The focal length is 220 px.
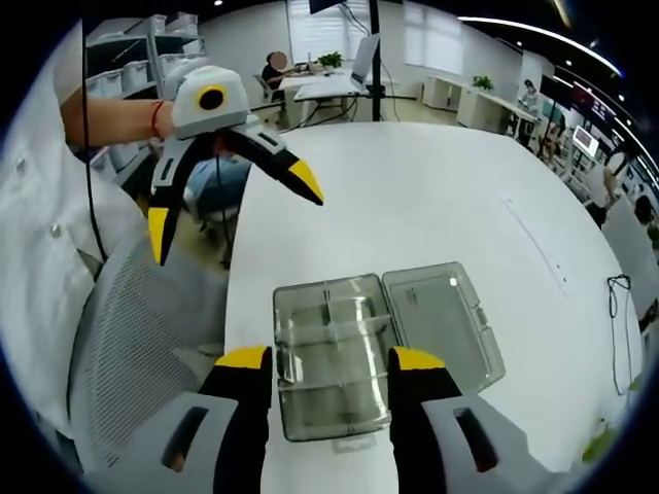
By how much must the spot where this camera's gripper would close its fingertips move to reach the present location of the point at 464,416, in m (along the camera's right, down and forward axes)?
(0.042, -0.006, -0.078)

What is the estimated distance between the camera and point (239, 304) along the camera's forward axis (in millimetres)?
264

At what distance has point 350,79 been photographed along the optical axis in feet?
2.489

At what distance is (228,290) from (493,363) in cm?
34.9

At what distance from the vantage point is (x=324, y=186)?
0.411 metres

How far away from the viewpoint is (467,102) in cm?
240.8

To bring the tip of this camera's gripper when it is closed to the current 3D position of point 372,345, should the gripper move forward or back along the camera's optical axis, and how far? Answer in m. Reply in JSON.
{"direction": "forward", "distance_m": 0.098}

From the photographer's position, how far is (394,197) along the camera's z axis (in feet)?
1.253

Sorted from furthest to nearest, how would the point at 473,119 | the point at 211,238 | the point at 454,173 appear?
the point at 473,119 > the point at 211,238 > the point at 454,173

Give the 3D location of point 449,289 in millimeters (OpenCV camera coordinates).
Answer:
(145, 46, 234)

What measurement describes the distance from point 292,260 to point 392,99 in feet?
15.971

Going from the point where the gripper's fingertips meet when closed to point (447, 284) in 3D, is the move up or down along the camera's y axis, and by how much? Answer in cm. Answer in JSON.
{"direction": "up", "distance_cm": 2.2}

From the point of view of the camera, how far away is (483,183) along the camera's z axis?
1.363 feet

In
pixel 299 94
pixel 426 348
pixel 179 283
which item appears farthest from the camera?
pixel 299 94

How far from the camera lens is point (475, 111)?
2.382 meters

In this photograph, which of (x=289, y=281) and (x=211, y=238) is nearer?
(x=289, y=281)

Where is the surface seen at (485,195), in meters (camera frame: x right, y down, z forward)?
(0.347, -0.128, 0.386)

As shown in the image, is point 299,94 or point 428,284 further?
point 299,94

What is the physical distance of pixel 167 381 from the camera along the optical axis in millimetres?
158

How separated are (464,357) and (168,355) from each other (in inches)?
13.03

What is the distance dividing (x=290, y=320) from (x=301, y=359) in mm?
50

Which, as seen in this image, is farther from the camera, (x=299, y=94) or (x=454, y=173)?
(x=299, y=94)

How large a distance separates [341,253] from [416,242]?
11.7 cm

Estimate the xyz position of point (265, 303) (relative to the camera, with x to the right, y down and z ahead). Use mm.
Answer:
(-83, 65, 265)

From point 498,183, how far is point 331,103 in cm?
285.9

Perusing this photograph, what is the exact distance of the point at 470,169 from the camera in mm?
454

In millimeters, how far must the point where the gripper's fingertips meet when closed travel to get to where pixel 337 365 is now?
106
